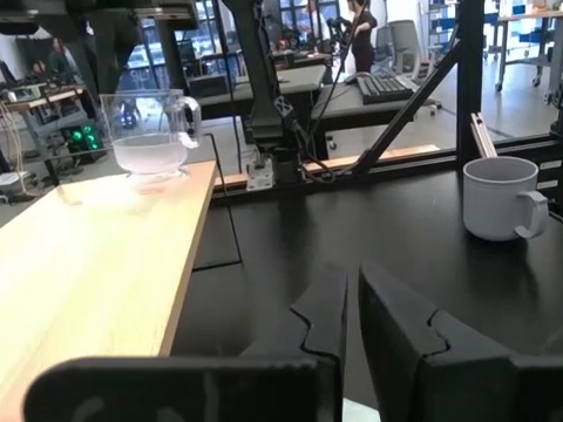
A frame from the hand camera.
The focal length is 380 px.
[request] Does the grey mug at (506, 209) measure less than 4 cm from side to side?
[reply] Nope.
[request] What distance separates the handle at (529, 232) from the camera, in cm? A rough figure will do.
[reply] 45 cm.
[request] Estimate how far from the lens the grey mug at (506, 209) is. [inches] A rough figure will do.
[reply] 18 in.
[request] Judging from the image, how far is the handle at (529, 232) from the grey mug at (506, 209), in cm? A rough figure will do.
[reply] 4 cm.
